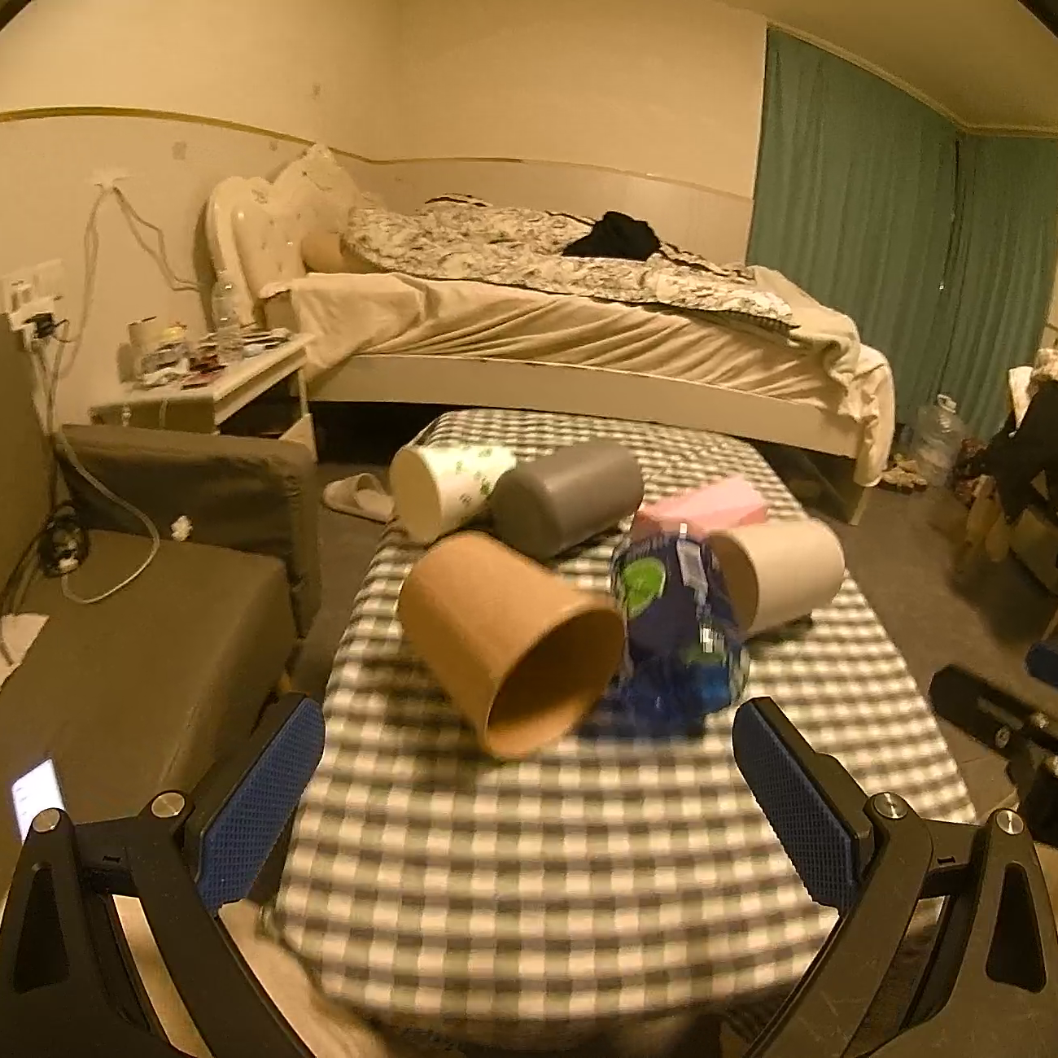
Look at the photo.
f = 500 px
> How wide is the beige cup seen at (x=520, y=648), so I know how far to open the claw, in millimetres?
The beige cup seen at (x=520, y=648) measures 73 mm across.
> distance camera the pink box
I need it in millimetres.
The pink box has a depth from the camera of 341 mm.
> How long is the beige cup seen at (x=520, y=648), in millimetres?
Measured along its longest side, the beige cup seen at (x=520, y=648) is about 115 mm.
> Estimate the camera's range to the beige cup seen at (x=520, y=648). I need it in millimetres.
The z-distance from the camera to the beige cup seen at (x=520, y=648) is 189 mm.
